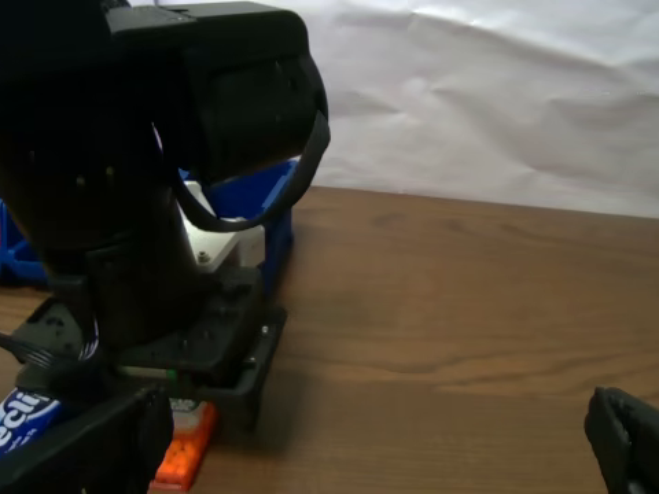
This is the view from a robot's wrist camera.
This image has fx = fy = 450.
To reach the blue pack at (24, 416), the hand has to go left.
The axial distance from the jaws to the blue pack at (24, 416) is 9.3 centimeters.
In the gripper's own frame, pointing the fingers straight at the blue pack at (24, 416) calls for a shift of 19.6 centimeters to the left and 11.9 centimeters down.
